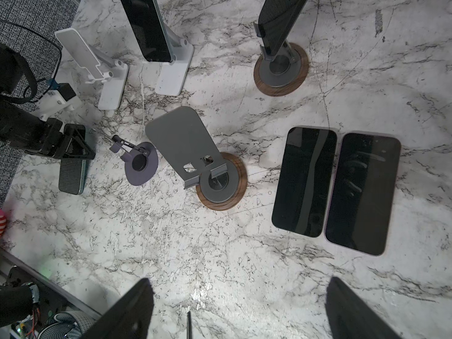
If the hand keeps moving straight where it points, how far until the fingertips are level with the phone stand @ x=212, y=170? 0.207m
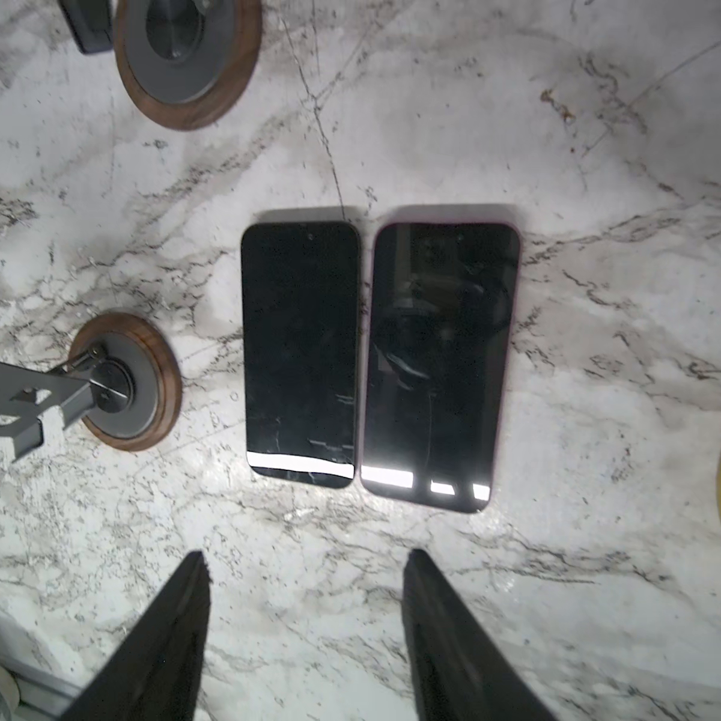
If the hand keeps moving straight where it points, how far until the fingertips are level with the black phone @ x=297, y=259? 0.165m
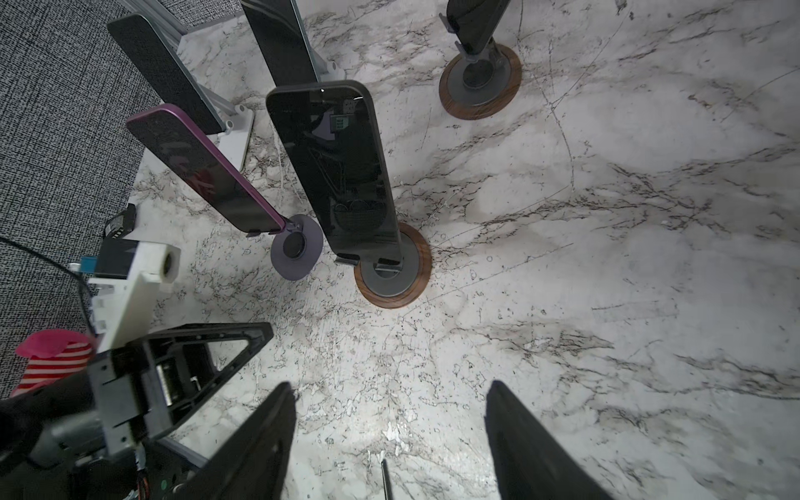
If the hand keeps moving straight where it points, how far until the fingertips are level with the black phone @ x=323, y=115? 0.121m
